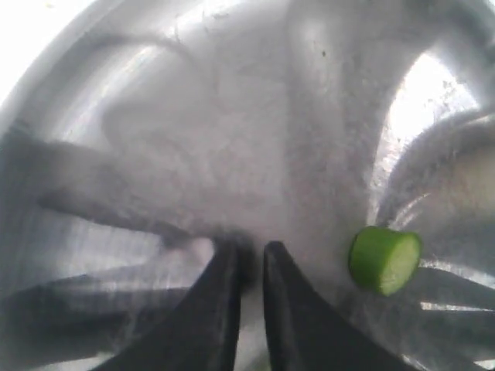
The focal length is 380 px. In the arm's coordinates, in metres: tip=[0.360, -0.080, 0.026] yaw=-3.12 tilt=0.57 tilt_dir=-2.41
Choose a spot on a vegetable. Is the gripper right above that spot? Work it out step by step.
Vegetable: pixel (384, 260)
Going straight down, the gripper lands at: (248, 268)
Gap right in the image ≈ 0.044 m
Gap up in the image ≈ 0.001 m
Image right, in the arm's axes = (cos(yaw), sin(yaw)) = (cos(-3.12), sin(-3.12)) = (-1.000, -0.022)
Image up, in the arm's axes = (-sin(yaw), cos(yaw)) = (0.022, -1.000)
Move = gap right × image right + gap up × image up = 0.044 × (-1.000, -0.022) + 0.001 × (0.022, -1.000) = (-0.044, -0.002) m
New position = tip + move = (0.360, -0.080) + (-0.044, -0.002) = (0.316, -0.082) m
Distance to move = √((-0.044)² + (-0.002)²) = 0.044 m
Lined up (within 0.02 m)? 0.044 ≥ 0.02, so no
